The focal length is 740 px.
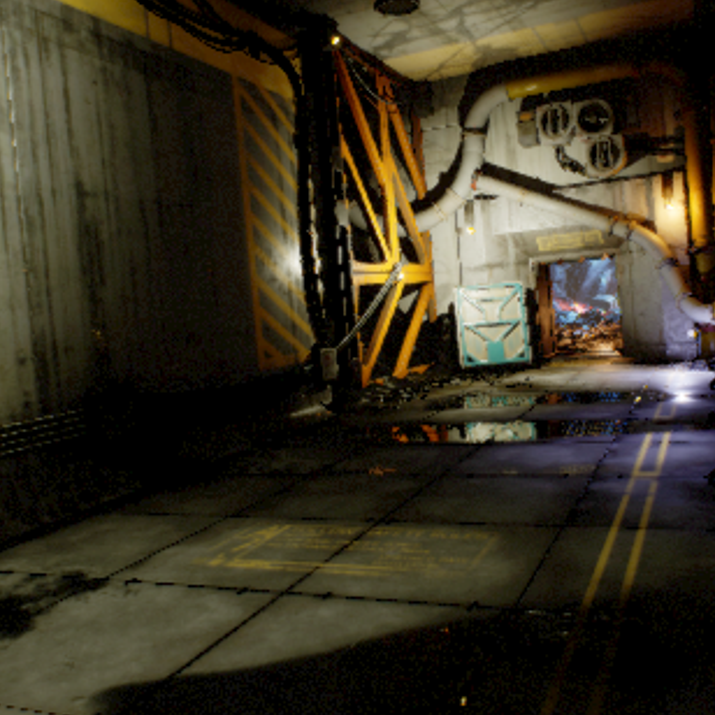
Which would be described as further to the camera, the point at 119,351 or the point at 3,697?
the point at 119,351

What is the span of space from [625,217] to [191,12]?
10207 mm

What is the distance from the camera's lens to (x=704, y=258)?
15.0m

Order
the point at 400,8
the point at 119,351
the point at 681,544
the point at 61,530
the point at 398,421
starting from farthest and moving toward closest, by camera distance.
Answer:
the point at 400,8
the point at 398,421
the point at 119,351
the point at 61,530
the point at 681,544

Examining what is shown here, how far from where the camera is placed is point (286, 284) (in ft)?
39.6

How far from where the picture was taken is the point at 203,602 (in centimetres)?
487

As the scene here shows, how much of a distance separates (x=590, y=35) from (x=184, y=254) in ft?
35.1

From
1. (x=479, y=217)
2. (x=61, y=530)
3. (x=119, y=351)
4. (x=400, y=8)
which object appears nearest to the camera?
(x=61, y=530)

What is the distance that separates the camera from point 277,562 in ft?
17.9

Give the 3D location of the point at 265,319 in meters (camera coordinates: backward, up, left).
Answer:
(-11.47, 0.62, 1.36)

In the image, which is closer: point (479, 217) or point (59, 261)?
point (59, 261)

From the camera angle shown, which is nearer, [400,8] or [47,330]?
[47,330]

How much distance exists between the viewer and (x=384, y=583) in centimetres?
482

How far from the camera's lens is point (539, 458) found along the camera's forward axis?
783 centimetres

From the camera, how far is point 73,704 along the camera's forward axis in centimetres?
376

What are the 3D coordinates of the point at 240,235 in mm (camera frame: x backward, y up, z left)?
(-10971, 1823, 1679)

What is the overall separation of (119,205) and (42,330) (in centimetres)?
186

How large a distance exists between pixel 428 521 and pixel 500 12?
37.0 feet

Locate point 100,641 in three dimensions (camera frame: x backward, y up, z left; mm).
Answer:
(-4448, -1600, 1438)

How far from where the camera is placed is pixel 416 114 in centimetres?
1788

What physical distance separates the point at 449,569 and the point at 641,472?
282 centimetres

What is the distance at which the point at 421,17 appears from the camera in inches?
541

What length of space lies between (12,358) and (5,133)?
2223mm
